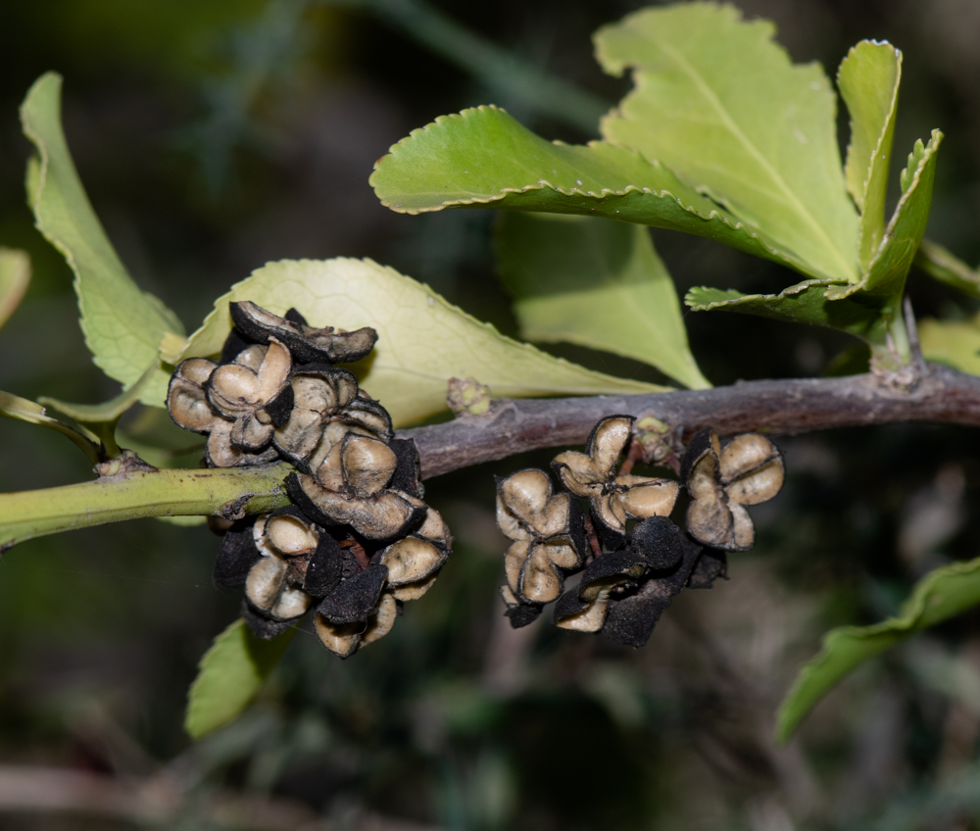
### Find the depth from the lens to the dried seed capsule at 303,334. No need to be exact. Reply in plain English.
The dried seed capsule at 303,334 sits 102 millimetres from the camera.

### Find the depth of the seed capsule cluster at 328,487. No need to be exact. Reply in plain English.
The seed capsule cluster at 328,487 sits 97 millimetres from the camera.

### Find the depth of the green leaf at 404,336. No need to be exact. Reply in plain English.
The green leaf at 404,336 sits 112 millimetres from the camera.

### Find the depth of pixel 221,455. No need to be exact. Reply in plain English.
Pixel 221,455 sits 100 millimetres from the camera.

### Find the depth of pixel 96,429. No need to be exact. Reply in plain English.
Pixel 96,429 sits 95 millimetres from the camera.

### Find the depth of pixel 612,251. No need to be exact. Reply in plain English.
Pixel 612,251 sits 128 millimetres from the camera.

